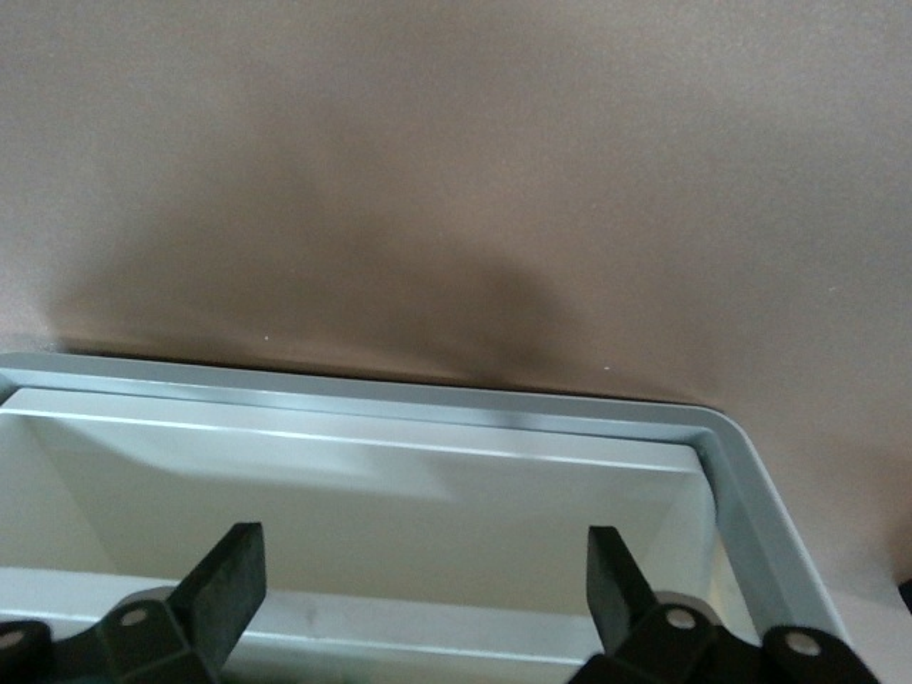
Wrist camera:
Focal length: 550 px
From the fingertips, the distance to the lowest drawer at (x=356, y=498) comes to 6 cm.
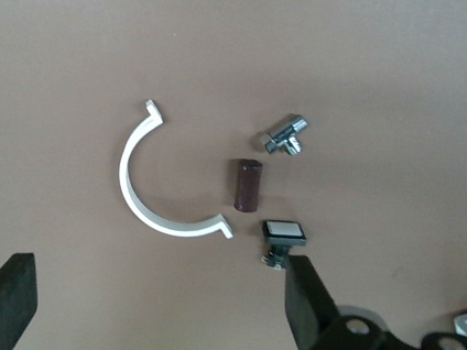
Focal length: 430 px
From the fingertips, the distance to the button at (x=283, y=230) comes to 41 cm.
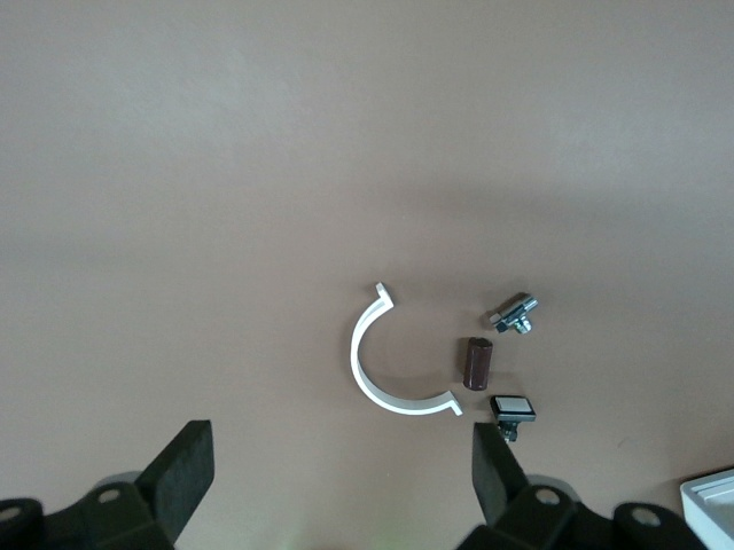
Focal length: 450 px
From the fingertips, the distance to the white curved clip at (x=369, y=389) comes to 40 cm.
